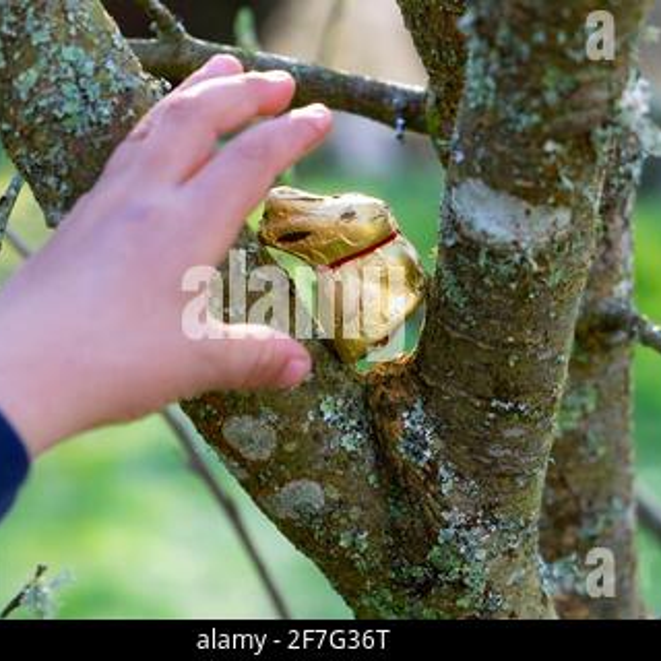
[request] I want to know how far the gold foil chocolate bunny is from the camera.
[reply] 76 cm.
